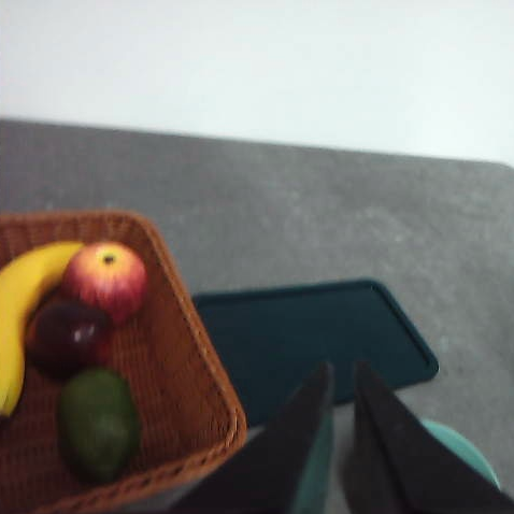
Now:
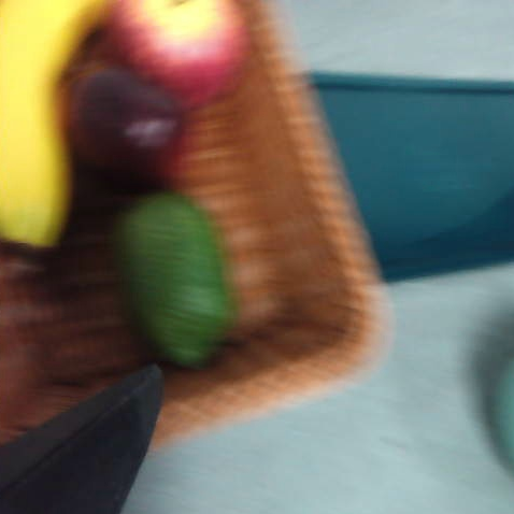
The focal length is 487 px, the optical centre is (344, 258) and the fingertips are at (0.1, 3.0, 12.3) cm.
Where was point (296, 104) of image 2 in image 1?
[184, 305]
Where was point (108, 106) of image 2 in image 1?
[58, 321]
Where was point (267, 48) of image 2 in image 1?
[165, 276]
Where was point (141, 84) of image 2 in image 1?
[82, 307]
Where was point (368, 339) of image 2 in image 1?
[242, 436]
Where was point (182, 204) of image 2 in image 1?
[105, 372]
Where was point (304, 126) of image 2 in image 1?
[190, 316]
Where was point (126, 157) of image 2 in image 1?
[68, 350]
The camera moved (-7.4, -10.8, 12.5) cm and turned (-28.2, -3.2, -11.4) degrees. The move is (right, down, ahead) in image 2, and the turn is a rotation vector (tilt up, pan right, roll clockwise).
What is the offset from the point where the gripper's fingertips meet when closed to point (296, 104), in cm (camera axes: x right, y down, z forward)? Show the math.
Same point in image 1: (184, 305)
Lens distortion: small
Corrected for the turn = (184, 305) rotated by (28.2, 3.2, 11.4) degrees = (219, 23)
Shift in y = 23 - 104 = -81 px
Pixels from centre = 23 - 258 = -235 px
Depth = (focal length * move down - pixels from centre * move ahead) / shift = (487 * (-10.8) - (-235) * 12.5) / (-81) = (-5259.6 - (-2937.5)) / (-81) = -2322.1 / (-81) = 28.7 cm
Right of the camera = (x - centre x) * depth / focal length = (296 - 344) * 28.7 / 487 = -2.8 cm
Down from the camera = (y - centre y) * depth / focal length = (104 - 258) * 28.7 / 487 = -9.1 cm
From the fingertips = (right, down, depth) - fingertips = (-2.8, -9.1, 28.7) - (0.1, 3.0, 12.3) = (-2.9, -12.1, 16.4) cm
Would closing now pinch that exact spot? no
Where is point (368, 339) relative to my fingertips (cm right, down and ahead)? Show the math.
Same point in image 1: (242, 436)
Lens distortion: small
Corrected for the turn = (242, 436) rotated by (28.2, 3.2, 11.4) degrees = (266, 170)
Shift in y = 170 - 339 = -169 px
Pixels from centre = 170 - 258 = -88 px
Depth = (focal length * move down - pixels from centre * move ahead) / shift = (487 * (-10.8) - (-88) * 12.5) / (-169) = (-5259.6 - (-1100)) / (-169) = -4159.6 / (-169) = 24.6 cm
Right of the camera = (x - centre x) * depth / focal length = (368 - 344) * 24.6 / 487 = 1.2 cm
Down from the camera = (y - centre y) * depth / focal length = (339 - 258) * 24.6 / 487 = 4.1 cm
From the fingertips = (right, down, depth) - fingertips = (1.2, 4.1, 24.6) - (0.1, 3.0, 12.3) = (1.1, 1.1, 12.3) cm
Would closing now pinch that exact spot? no
